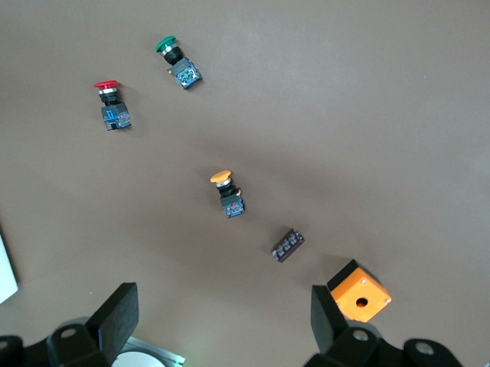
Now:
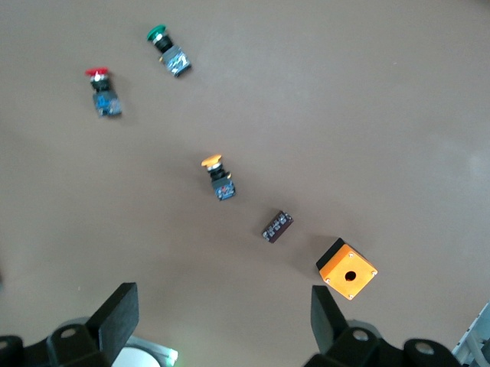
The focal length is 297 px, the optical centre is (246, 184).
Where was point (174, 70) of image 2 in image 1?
[183, 84]
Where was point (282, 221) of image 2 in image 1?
[293, 241]
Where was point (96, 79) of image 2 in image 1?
[105, 92]
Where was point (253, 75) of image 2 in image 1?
[267, 88]
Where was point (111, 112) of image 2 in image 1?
[119, 125]
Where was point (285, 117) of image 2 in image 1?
[300, 133]
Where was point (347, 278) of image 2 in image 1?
[358, 304]
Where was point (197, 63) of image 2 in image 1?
[209, 75]
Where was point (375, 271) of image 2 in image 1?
[389, 299]
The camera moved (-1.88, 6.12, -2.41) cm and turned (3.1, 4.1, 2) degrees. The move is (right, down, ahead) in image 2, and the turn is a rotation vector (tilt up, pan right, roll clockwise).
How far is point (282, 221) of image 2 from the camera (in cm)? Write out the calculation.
Same point in image 1: (293, 241)
Lens distortion: small
With the camera's turn undone = (293, 241) rotated by (-3.1, -4.1, -2) degrees = (274, 256)
Disparity in y = 256 - 221 = 35 px
Pixels from centre = 256 - 184 = 72 px
Depth = (focal length × move down - pixels from centre × move ahead) / disparity = (297 × 6.12 - 72 × (-2.41)) / 35 = (1817.64 - (-173.52)) / 35 = 1991.16 / 35 = 56.9 cm
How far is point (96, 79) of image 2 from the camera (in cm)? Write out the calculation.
Same point in image 1: (105, 92)
Lens distortion: small
With the camera's turn undone = (105, 92) rotated by (-3.1, -4.1, -2) degrees = (77, 112)
Disparity in y = 112 - 79 = 33 px
Pixels from centre = 112 - 184 = -72 px
Depth = (focal length × move down - pixels from centre × move ahead) / disparity = (297 × 6.12 - (-72) × (-2.41)) / 33 = (1817.64 - 173.52) / 33 = 1644.12 / 33 = 49.8 cm
